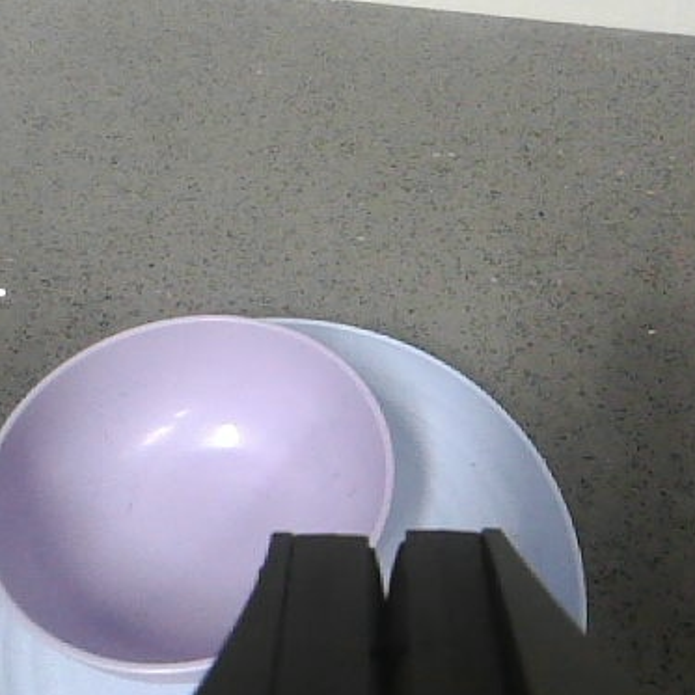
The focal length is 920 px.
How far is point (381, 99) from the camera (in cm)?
53.0
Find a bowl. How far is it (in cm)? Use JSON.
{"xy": [144, 476], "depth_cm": 34.7}
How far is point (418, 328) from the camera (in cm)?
42.0
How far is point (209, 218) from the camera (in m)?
0.463
